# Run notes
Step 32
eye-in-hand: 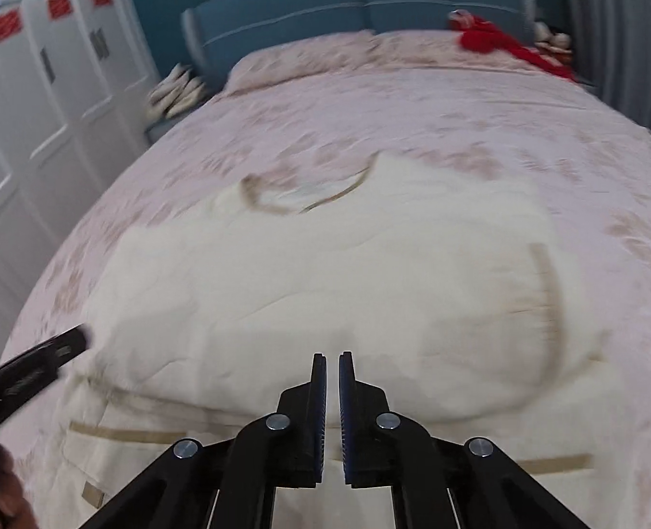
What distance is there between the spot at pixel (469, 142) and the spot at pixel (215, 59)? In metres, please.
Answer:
Approximately 1.54 meters.
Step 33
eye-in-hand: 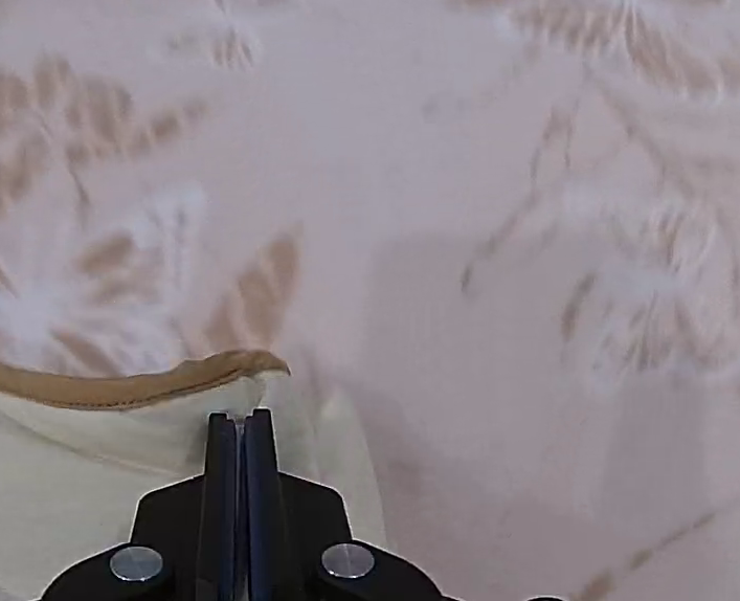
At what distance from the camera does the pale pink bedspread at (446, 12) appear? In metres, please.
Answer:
The camera is 0.26 meters from the pale pink bedspread at (446, 12).
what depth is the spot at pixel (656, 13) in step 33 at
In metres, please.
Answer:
Roughly 0.26 meters.
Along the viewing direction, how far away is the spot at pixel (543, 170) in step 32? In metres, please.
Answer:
It's 0.33 meters away.
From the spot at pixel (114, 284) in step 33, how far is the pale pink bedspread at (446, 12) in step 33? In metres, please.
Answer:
0.18 meters
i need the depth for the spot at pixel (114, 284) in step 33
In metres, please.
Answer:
The spot at pixel (114, 284) in step 33 sits about 0.19 meters away.
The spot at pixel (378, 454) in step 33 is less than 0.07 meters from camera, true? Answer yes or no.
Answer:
No.
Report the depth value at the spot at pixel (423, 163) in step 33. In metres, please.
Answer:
It's 0.21 meters away.
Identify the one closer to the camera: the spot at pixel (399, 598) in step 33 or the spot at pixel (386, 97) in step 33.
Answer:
It's the spot at pixel (399, 598) in step 33.
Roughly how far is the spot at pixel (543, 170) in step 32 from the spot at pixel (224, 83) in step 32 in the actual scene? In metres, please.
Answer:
They're about 1.63 meters apart.
